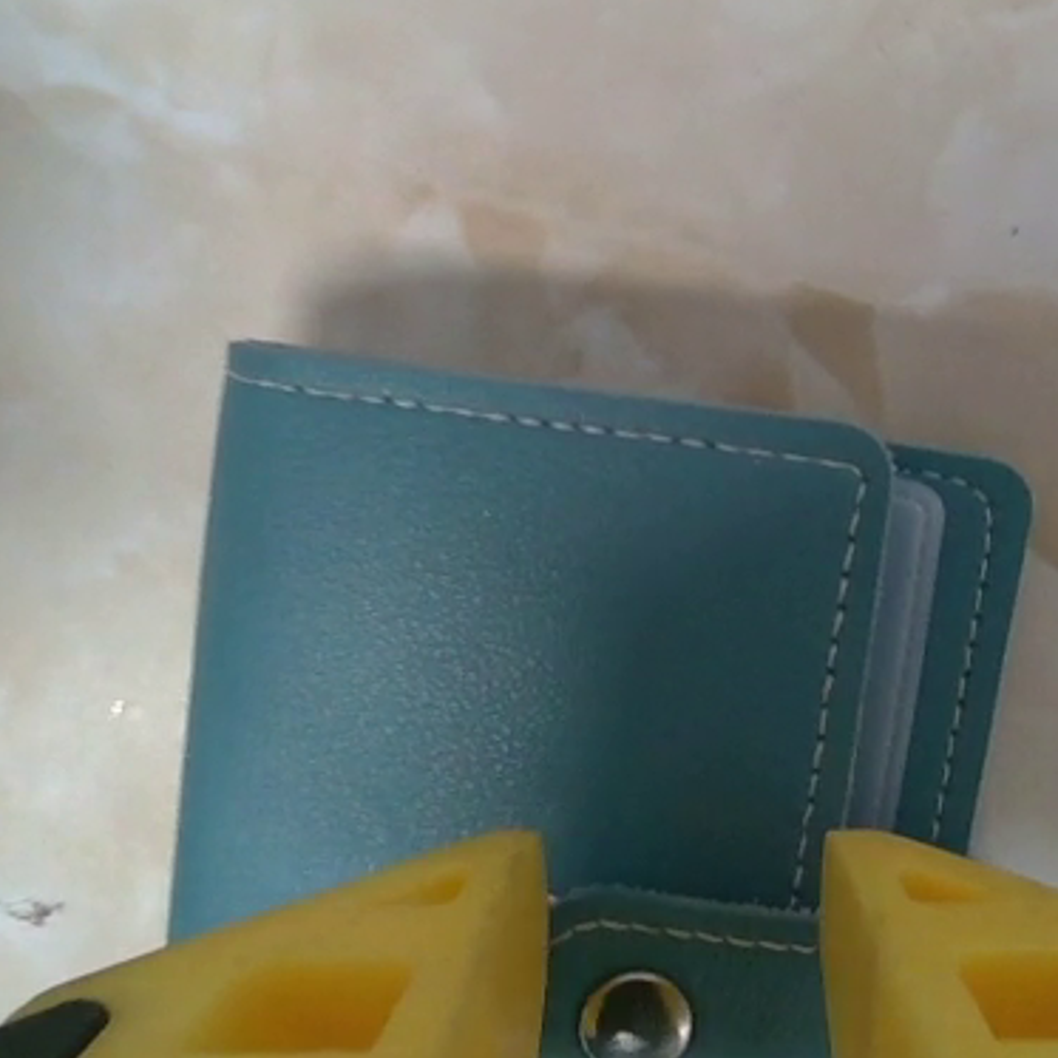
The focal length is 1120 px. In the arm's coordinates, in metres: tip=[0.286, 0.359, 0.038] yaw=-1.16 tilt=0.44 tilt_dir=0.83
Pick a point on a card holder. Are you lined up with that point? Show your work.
Card holder: at (667, 636)
Where the gripper would land: (698, 854)
Error right in the image: about -0.002 m
Error up in the image: about 0.020 m
Image right, in the arm's axes = (cos(yaw), sin(yaw)) = (cos(-1.16), sin(-1.16)) = (0.399, -0.917)
Image up, in the arm's axes = (-sin(yaw), cos(yaw)) = (0.917, 0.399)
Move = error right * image right + error up * image up = -0.002 * (0.399, -0.917) + 0.020 * (0.917, 0.399) = (0.018, 0.010) m
New position = tip + move = (0.286, 0.359) + (0.018, 0.010) = (0.304, 0.369) m
Distance to move = sqrt(0.018^2 + 0.010^2) = 0.021 m
Lined up (within 0.02 m)? 0.021 >= 0.02, so no
